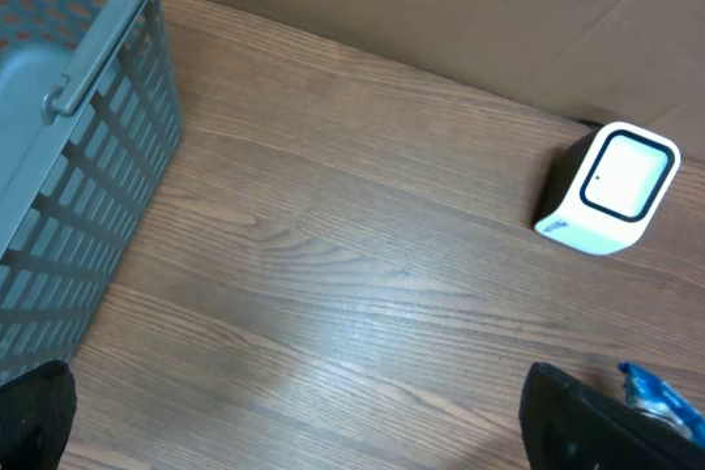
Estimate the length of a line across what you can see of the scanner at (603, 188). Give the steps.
True span: about 14.0 cm
Edges: (574, 248), (635, 126)
Span in the image = sqrt((635 - 574)^2 + (248 - 126)^2) = 136 px
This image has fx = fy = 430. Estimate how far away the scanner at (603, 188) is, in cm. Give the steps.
Depth = focal length * true span / span in the image = 430 * 14.0 / 136 = 44.3 cm
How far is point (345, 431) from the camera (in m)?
0.45
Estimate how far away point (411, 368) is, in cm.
46.3
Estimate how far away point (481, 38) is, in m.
0.47
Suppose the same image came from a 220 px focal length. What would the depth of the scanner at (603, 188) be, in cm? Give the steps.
Depth = focal length * true span / span in the image = 220 * 14.0 / 136 = 22.6 cm
